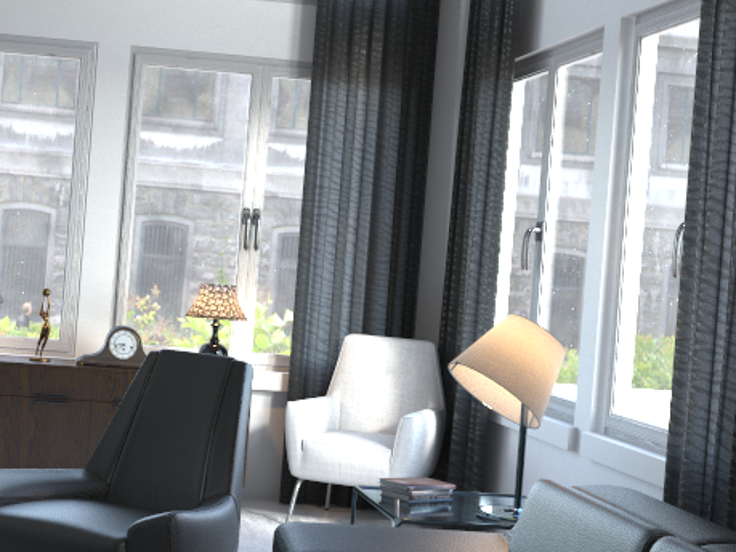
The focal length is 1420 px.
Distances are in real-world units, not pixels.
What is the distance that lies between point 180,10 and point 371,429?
214cm

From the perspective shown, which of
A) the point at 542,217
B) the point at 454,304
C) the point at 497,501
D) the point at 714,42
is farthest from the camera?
the point at 454,304

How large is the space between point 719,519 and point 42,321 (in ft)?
11.8

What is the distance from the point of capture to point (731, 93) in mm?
4110

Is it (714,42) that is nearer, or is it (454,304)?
(714,42)

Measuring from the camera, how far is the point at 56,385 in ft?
19.8

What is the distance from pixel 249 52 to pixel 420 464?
6.89ft

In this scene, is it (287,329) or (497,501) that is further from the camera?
(287,329)

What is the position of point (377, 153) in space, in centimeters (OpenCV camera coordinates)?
(4, -58, 672)

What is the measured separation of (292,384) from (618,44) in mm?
2314

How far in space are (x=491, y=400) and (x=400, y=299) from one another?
7.71 feet

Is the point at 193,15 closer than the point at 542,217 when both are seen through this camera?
No

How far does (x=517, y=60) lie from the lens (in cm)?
634

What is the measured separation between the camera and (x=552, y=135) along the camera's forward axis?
19.4ft

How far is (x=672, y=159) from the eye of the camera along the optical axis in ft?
15.9

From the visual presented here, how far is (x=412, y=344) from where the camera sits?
651cm

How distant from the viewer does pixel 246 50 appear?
669 centimetres

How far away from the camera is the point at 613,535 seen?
3212 millimetres

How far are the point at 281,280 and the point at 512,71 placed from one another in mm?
1521

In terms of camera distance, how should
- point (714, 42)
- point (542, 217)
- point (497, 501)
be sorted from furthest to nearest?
point (542, 217)
point (497, 501)
point (714, 42)

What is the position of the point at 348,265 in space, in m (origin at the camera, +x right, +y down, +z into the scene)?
(-0.09, -0.05, 6.73)

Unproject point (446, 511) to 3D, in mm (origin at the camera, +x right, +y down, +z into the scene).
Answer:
(235, 716, 4401)

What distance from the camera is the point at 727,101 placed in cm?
412
